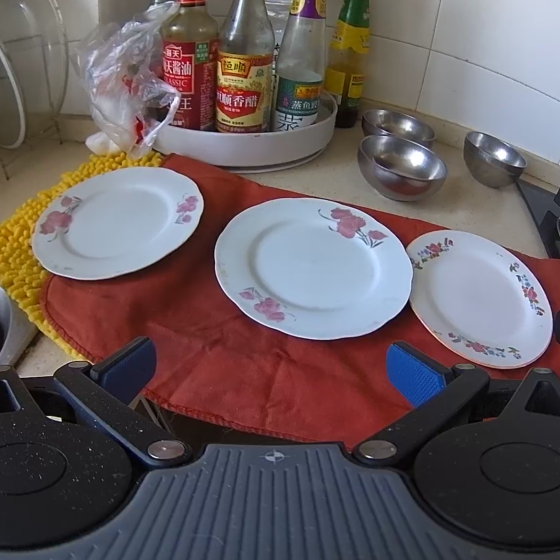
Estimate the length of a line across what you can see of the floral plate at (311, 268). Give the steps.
Physical span ~ 17.7 cm
Edges: (216, 246), (410, 291)
Apparent span = sqrt((410 - 216)**2 + (291 - 246)**2) = 199 px
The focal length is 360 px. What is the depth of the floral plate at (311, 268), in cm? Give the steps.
Depth = focal length * physical span / apparent span = 360 * 17.7 / 199 = 32.0 cm
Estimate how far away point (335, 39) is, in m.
0.50
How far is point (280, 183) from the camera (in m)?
0.44
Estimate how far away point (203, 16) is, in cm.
33.2
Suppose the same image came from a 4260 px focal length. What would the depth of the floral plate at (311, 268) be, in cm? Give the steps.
Depth = focal length * physical span / apparent span = 4260 * 17.7 / 199 = 378.9 cm
